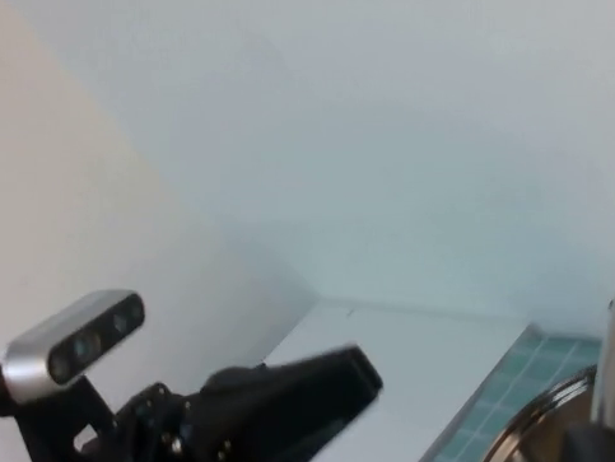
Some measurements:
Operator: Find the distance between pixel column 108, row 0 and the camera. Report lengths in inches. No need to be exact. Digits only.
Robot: 39
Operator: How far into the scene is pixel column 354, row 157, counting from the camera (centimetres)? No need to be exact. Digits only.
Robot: 87
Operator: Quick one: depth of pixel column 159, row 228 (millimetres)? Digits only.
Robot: 1321
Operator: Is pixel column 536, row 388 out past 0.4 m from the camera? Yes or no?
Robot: Yes
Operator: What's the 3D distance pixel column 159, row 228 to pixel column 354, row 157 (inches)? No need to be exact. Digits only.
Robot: 21
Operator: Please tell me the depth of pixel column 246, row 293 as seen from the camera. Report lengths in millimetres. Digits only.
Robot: 1386
